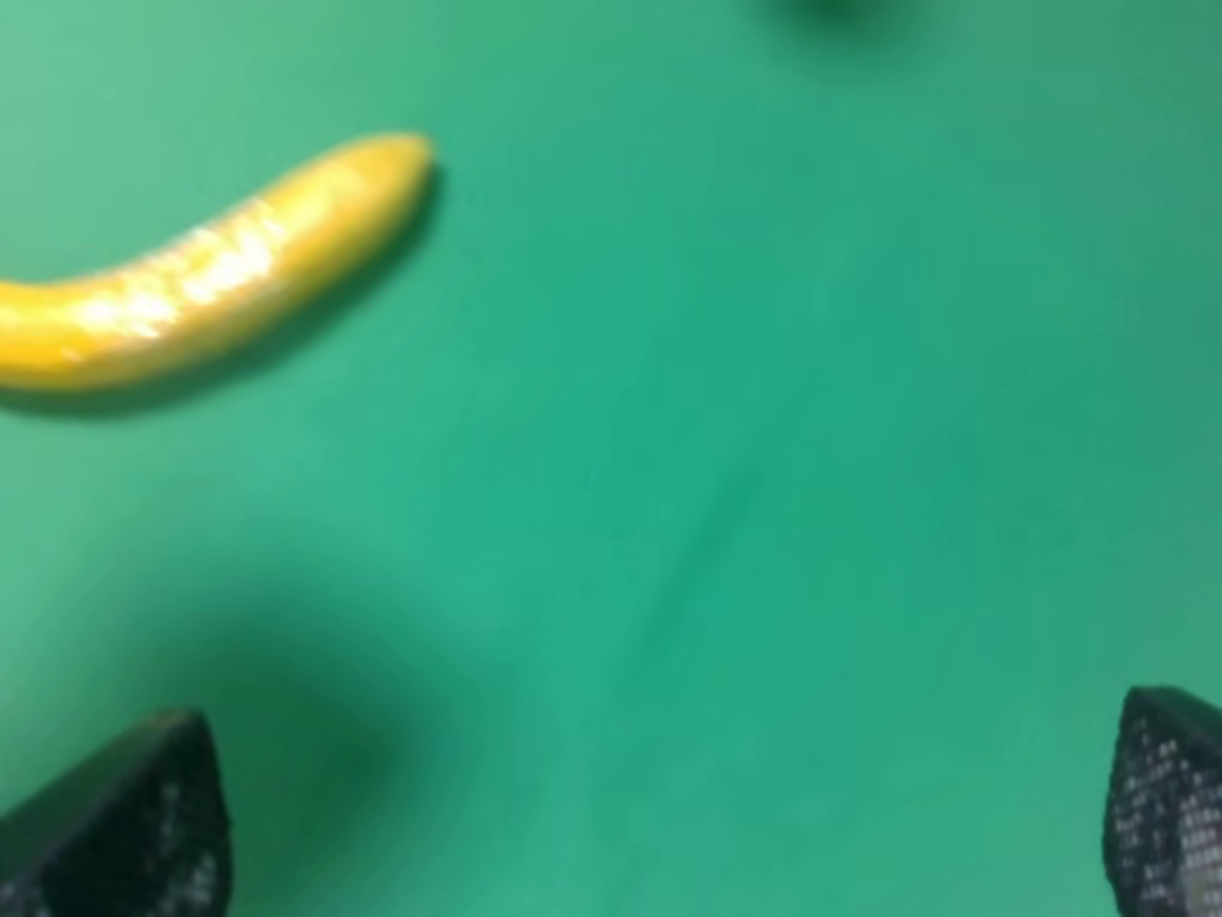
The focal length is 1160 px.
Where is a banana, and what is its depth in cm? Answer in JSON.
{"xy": [142, 319], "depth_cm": 34.2}
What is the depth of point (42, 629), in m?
0.389
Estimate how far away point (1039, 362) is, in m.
0.413
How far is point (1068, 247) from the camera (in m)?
0.420
